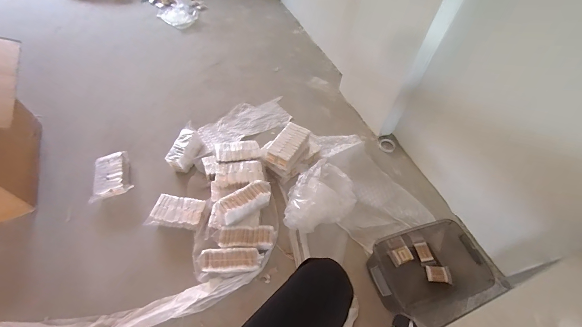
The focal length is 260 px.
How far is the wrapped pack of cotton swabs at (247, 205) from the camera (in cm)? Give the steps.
Edges: (220, 215), (270, 188)
Real span: about 22.8 cm
Span in pixels = sqrt((270 - 220)^2 + (215 - 188)^2) = 57 px
Distance = focal length * real span / span in pixels = 260 * 22.8 / 57 = 104.0 cm
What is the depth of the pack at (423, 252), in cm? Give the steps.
Edges: (419, 242), (428, 261)
Real span: about 8.7 cm
Span in pixels = sqrt((428 - 419)^2 + (261 - 242)^2) = 21 px
Distance = focal length * real span / span in pixels = 260 * 8.7 / 21 = 107.7 cm
